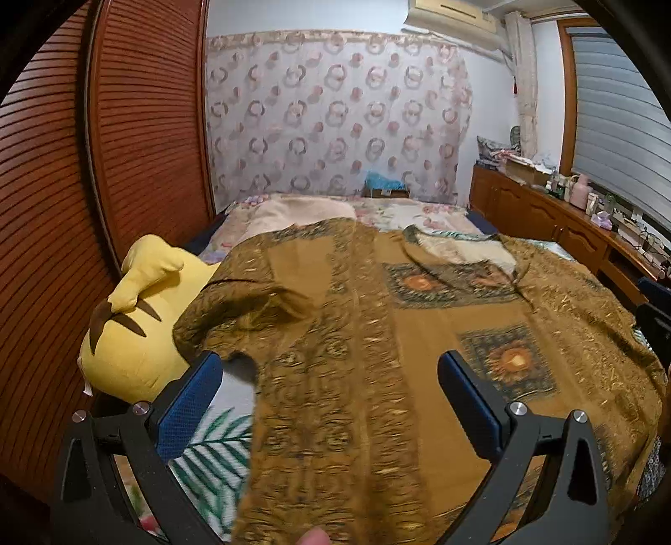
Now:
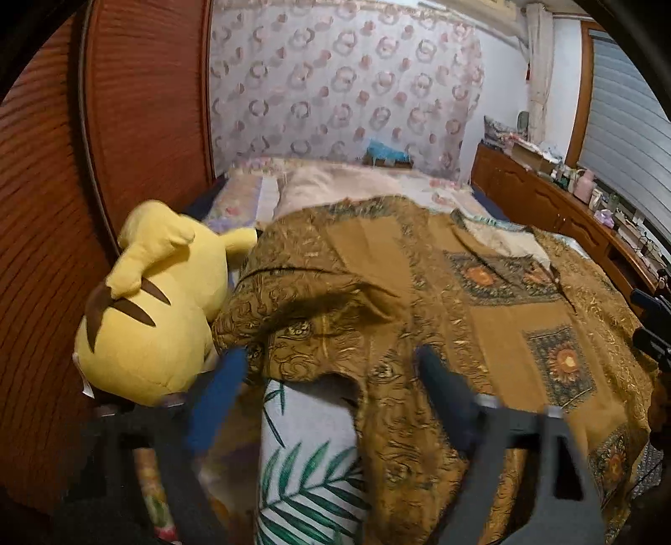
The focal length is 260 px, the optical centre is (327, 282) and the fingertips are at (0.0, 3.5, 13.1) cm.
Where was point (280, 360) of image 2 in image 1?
[211, 346]
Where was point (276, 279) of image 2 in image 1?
[218, 288]
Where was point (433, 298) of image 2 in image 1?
[348, 300]
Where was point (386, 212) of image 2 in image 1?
[326, 233]
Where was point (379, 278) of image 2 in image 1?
[298, 284]
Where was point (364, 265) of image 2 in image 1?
[288, 275]
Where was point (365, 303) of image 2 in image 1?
[280, 304]
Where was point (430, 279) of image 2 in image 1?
[351, 285]
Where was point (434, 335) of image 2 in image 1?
[339, 331]
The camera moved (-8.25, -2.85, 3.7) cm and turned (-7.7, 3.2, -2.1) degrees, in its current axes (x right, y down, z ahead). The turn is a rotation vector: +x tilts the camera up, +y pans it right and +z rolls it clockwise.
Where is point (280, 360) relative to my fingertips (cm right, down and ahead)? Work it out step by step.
Same point in image 1: (211, 346)
Lens distortion: too large to triangulate
Depth ≈ 16.9 cm
Right of the camera ≈ -3.2 cm
Down from the camera ≈ 5.3 cm
Offset = (right, down, depth) − fingertips = (-3.2, 5.3, 16.9) − (0.0, 3.5, 13.1) = (-3.2, 1.8, 3.8) cm
Between the fingers? no
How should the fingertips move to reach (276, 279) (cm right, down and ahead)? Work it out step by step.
Same point in image 1: (218, 288)
Lens distortion: too large to triangulate
Depth ≈ 20.0 cm
Right of the camera = (x − centre x) × depth / focal length = (276 − 327) × 20.0 / 260 = -3.9 cm
Down from the camera = (y − centre y) × depth / focal length = (279 − 282) × 20.0 / 260 = -0.2 cm
Offset = (right, down, depth) − fingertips = (-3.9, -0.2, 20.0) − (0.0, 3.5, 13.1) = (-3.9, -3.7, 6.9) cm
Between the fingers? no
